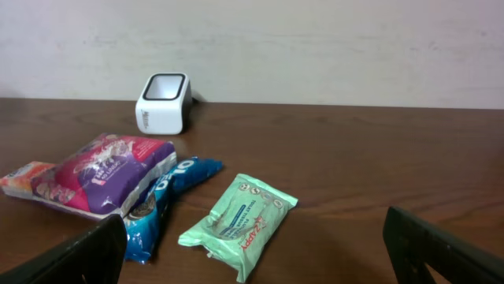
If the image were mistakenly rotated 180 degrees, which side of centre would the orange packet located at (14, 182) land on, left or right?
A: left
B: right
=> B: right
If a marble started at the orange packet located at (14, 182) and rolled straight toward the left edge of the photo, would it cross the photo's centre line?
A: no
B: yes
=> A: no
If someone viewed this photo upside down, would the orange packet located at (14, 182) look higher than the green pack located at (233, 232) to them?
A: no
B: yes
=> A: no
